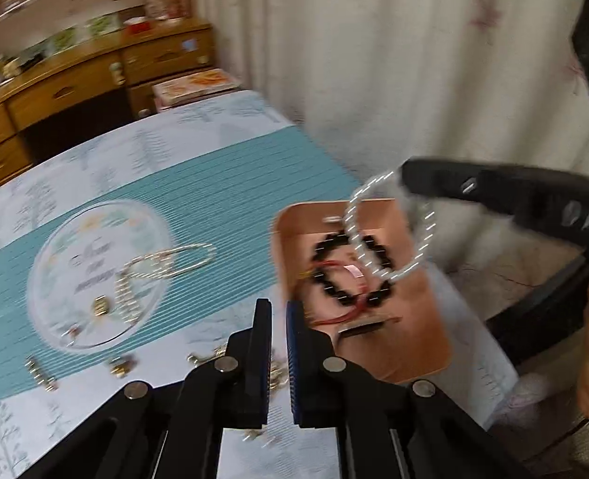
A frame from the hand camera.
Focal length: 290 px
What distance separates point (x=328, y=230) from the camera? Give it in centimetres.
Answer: 30.9 cm
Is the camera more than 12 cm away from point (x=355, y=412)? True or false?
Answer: false
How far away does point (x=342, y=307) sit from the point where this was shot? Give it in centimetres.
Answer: 26.1 cm
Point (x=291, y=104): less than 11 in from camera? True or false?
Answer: false
